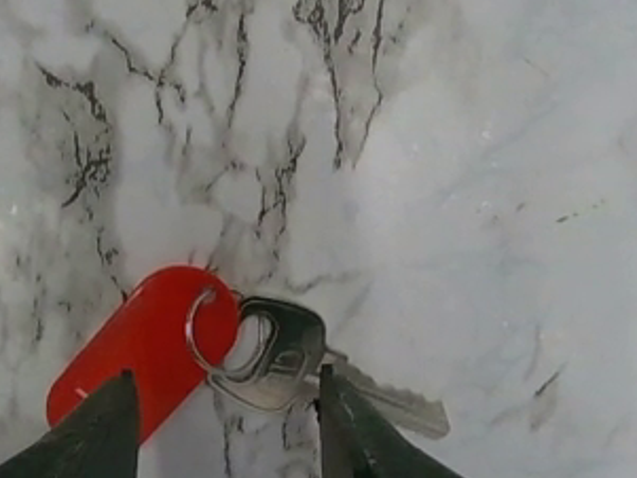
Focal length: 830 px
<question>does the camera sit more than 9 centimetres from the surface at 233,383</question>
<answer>yes</answer>
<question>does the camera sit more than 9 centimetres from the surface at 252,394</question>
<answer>yes</answer>
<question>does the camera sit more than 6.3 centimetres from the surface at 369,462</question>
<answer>yes</answer>
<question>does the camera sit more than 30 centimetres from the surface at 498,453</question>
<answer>no</answer>
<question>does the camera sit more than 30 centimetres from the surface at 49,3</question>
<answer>no</answer>
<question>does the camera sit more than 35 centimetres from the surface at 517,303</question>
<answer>no</answer>
